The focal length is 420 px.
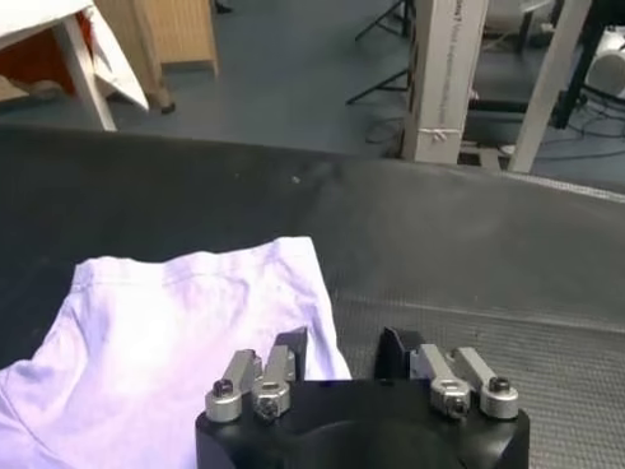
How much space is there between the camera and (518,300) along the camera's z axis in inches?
9.57

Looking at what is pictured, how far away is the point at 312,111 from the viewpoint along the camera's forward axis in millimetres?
2118

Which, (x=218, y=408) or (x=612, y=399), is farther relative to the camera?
(x=612, y=399)

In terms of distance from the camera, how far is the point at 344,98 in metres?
2.214

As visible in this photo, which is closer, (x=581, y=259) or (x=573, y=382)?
(x=573, y=382)

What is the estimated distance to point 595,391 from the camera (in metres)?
0.201

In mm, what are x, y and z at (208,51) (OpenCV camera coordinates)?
(-578, -1014, 2354)

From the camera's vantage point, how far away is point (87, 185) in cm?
34.1

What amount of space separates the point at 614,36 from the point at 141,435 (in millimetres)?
2677

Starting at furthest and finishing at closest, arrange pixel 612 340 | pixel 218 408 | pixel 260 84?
1. pixel 260 84
2. pixel 612 340
3. pixel 218 408

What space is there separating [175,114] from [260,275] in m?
2.092

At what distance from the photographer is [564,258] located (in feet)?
0.873

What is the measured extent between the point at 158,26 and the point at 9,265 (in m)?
2.314

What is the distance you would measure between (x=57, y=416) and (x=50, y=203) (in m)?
0.184

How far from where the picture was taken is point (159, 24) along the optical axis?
87.23 inches

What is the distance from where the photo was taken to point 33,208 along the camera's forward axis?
322 mm

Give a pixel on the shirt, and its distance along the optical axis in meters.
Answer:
[185, 344], 0.228 meters

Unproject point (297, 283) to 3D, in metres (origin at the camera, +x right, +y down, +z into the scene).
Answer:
(-0.009, 0.030, 0.258)
